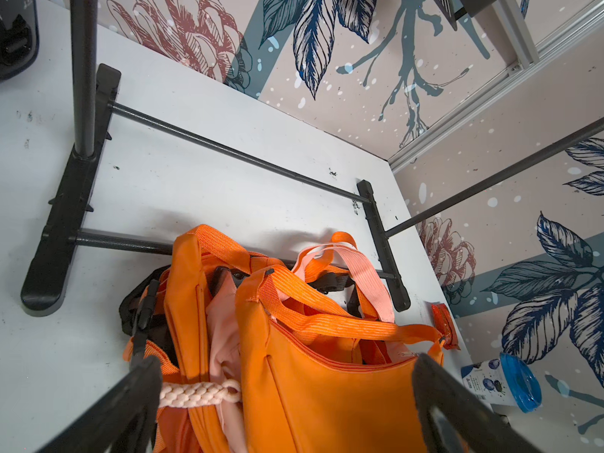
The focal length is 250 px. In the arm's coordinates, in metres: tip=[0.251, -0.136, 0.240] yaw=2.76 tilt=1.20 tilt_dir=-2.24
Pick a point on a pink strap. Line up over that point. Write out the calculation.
Pink strap: at (364, 276)
Going straight down, the gripper lands at: (171, 393)
Error right in the image: about 0.289 m
Error up in the image: about 0.175 m
Image right, in the arm's axes = (cos(yaw), sin(yaw)) = (cos(2.76), sin(2.76)) = (-0.928, 0.372)
Image up, in the arm's axes = (-sin(yaw), cos(yaw)) = (-0.372, -0.928)
Move = error right * image right + error up * image up = 0.289 * (-0.928, 0.372) + 0.175 * (-0.372, -0.928) = (-0.333, -0.055) m
New position = tip + move = (0.251, -0.136) + (-0.333, -0.055) = (-0.082, -0.191) m
Length of the move = sqrt((-0.333)^2 + (-0.055)^2) = 0.338 m
Already lined up (within 0.02 m)? 0.338 >= 0.02, so no
